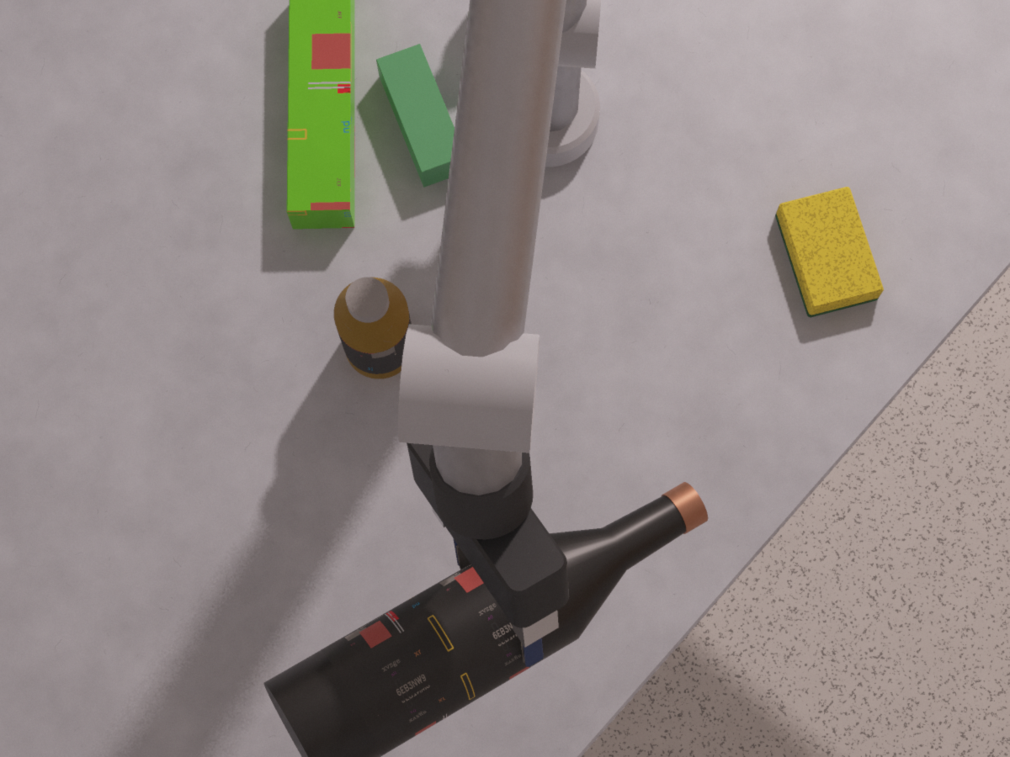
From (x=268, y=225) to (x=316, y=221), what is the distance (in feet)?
0.140

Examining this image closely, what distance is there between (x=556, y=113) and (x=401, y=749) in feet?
1.606

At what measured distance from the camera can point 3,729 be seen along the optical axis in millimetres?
1328

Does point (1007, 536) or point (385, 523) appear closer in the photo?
point (385, 523)

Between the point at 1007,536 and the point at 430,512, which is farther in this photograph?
the point at 1007,536

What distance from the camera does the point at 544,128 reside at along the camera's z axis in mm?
896

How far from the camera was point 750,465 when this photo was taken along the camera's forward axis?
54.13 inches

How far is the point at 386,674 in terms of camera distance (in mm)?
1100

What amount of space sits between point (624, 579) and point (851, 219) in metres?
0.330

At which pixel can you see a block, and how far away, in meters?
(418, 112), 1.416 meters

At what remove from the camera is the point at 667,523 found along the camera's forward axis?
1172 mm

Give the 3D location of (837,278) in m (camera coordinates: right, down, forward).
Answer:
(0.255, -0.076, 1.387)

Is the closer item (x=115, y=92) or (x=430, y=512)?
(x=430, y=512)

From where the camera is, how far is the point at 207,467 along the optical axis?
1.378 m

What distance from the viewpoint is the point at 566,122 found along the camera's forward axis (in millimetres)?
1402

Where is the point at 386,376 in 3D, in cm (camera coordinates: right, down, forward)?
(-9.1, -0.2, 139.0)

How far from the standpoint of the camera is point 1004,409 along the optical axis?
2.142m

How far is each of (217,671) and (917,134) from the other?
688mm
